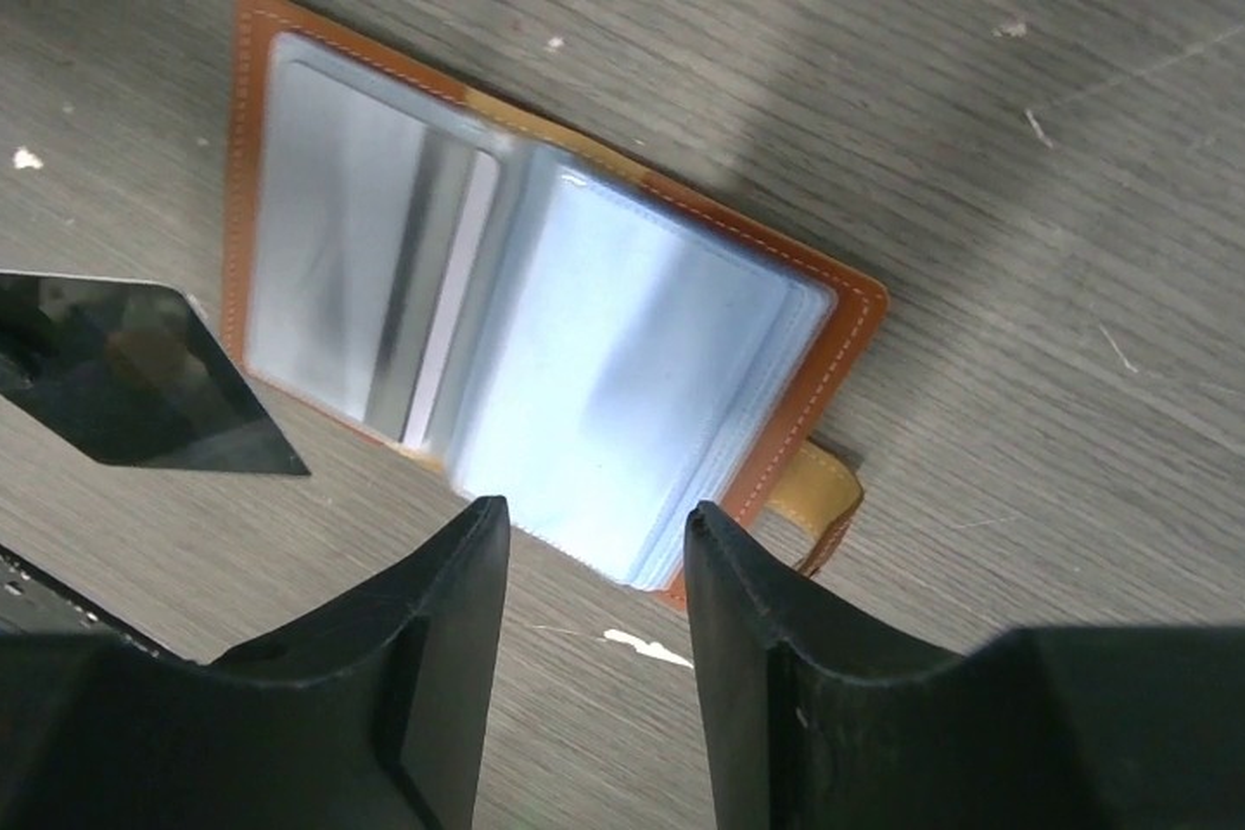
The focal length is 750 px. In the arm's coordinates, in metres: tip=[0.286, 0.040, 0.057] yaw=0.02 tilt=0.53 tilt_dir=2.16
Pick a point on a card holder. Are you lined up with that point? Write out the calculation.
Card holder: pixel (500, 298)
Going straight down, the gripper lands at: (635, 444)
Gap right in the picture ≈ -0.032 m
Gap up in the picture ≈ 0.033 m
Picture right, in the arm's axes = (cos(yaw), sin(yaw)) = (cos(0.02), sin(0.02)) = (1.000, 0.020)
Picture up, in the arm's axes = (-sin(yaw), cos(yaw)) = (-0.020, 1.000)
Move = gap right * picture right + gap up * picture up = -0.032 * (1.000, 0.020) + 0.033 * (-0.020, 1.000) = (-0.033, 0.032) m
New position = tip + move = (0.286, 0.040) + (-0.033, 0.032) = (0.253, 0.072) m
Length of the move = sqrt((-0.033)^2 + 0.032^2) = 0.046 m
Lined up (within 0.02 m)? 0.046 >= 0.02, so no
